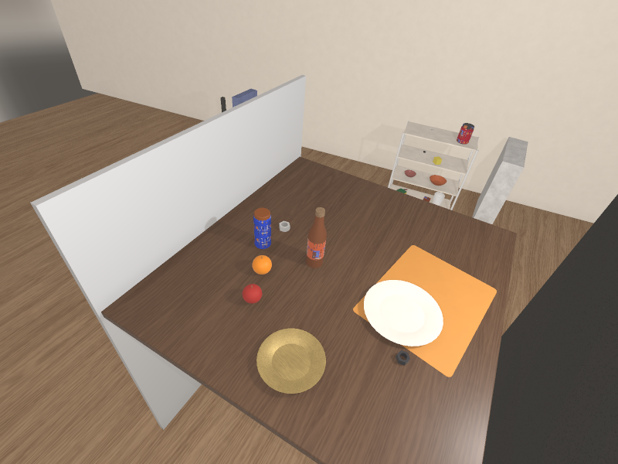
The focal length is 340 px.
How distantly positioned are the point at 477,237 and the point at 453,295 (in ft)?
1.18

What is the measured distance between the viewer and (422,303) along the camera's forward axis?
109.2 cm

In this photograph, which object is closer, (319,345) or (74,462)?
(319,345)

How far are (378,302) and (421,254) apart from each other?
0.31m

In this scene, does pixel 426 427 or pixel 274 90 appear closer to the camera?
pixel 426 427

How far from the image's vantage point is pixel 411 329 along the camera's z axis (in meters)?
1.02

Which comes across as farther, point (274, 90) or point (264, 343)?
point (274, 90)

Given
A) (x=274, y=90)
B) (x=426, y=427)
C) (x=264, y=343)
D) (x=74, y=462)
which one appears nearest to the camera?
(x=426, y=427)

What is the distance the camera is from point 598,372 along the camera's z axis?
0.87 metres

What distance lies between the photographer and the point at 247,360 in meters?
0.92

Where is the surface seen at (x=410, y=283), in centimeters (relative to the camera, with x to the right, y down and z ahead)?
(33.9, 17.2, 114.0)

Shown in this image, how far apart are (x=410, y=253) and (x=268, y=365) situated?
671 mm

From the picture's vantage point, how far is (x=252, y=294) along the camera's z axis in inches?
40.14

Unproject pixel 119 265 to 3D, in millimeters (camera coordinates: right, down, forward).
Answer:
(-549, 97, 988)

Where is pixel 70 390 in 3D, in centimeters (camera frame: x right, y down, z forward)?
(-118.2, 78.3, 169.2)

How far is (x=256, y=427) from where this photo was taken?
1629 millimetres

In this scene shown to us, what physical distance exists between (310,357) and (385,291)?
342 mm

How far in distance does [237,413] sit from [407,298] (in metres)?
1.10

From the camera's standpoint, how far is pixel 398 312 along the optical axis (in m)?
1.06

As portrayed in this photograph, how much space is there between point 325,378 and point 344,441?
0.15m

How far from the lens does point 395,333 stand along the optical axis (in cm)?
100.0

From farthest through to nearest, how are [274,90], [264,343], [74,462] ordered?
[74,462] > [274,90] > [264,343]

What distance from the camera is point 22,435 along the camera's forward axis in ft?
5.03
